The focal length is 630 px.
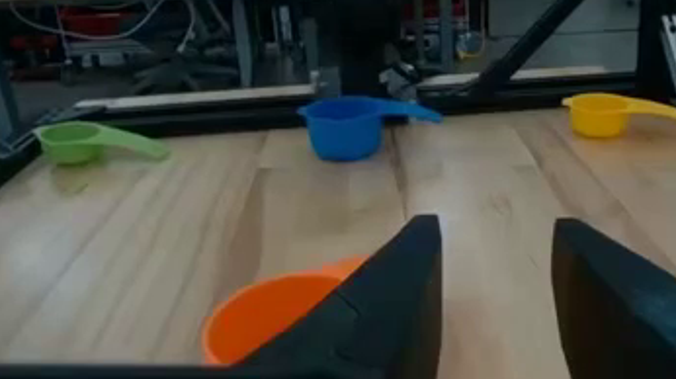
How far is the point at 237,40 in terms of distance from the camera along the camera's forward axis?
3.274 m

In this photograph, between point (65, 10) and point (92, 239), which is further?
point (65, 10)

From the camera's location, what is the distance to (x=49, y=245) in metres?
0.557

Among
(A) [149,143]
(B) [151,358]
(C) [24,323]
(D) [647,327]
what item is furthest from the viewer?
(A) [149,143]

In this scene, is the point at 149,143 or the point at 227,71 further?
the point at 227,71

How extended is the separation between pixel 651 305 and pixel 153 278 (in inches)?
18.02

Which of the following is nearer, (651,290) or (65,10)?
(651,290)

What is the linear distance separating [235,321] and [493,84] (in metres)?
0.518

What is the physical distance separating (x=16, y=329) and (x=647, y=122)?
620mm

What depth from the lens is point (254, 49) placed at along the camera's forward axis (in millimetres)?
3424

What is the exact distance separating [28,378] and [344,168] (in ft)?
1.963

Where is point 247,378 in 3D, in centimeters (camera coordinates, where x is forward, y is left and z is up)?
(3.8, 0.5, -1.0)

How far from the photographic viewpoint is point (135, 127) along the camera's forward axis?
0.787 m

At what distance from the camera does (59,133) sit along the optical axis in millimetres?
722

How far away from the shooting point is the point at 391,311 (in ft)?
0.235

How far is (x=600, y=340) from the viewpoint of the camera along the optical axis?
0.081 metres

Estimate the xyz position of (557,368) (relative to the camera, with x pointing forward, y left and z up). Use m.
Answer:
(0.349, -0.124, -0.101)

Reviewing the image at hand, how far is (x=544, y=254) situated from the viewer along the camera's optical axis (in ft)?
1.486

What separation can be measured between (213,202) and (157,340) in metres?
0.191

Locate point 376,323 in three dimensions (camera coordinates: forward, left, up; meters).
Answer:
(0.069, -0.004, -0.014)

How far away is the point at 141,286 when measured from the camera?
0.484 metres

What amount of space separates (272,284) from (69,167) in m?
0.428

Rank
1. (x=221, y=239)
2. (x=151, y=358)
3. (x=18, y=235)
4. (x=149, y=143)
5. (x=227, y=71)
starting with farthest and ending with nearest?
(x=227, y=71) → (x=149, y=143) → (x=18, y=235) → (x=221, y=239) → (x=151, y=358)
